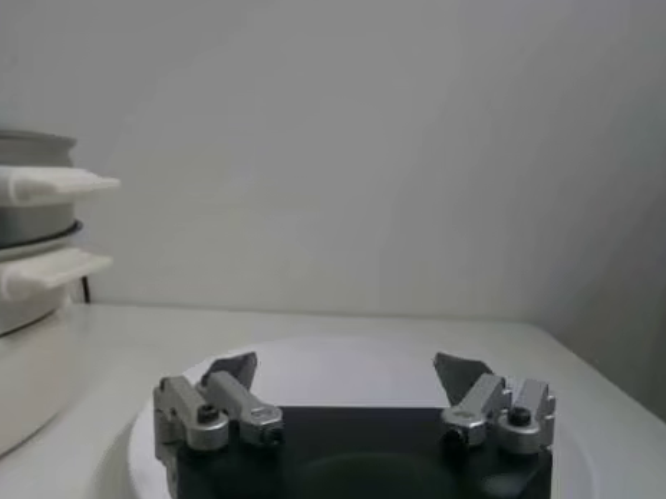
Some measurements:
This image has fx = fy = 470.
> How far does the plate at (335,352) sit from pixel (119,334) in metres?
They're about 0.267 m apart.
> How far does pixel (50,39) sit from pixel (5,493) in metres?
They're about 0.548 m apart.
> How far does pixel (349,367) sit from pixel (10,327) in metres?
They're about 0.285 m apart.
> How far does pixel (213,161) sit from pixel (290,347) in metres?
They're about 0.292 m apart.
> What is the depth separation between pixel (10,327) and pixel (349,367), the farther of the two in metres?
0.151 m.
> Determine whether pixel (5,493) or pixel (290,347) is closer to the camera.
Pixel (5,493).
